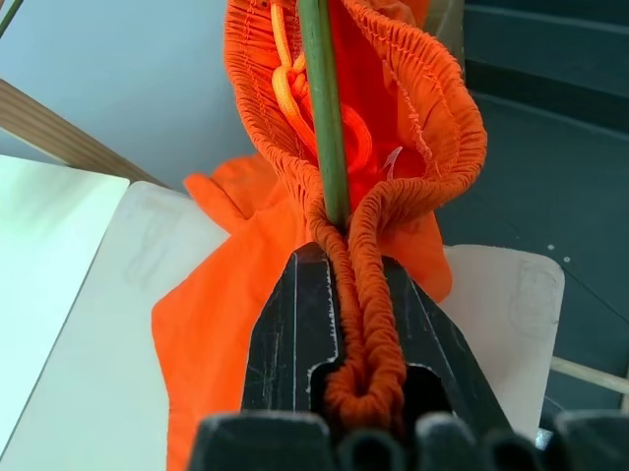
the surface at column 332, row 126/the surface at column 279, row 138 farther from lens = surface at column 279, row 138
proximity winner the surface at column 437, row 159 vs the surface at column 539, row 291 = surface at column 437, row 159
camera-nearest of the surface at column 27, row 412 and the surface at column 536, row 336 = surface at column 536, row 336
the surface at column 548, row 328 depth estimate (meters) = 0.252
d(the surface at column 279, row 138, the surface at column 539, row 291) (meters) = 0.226
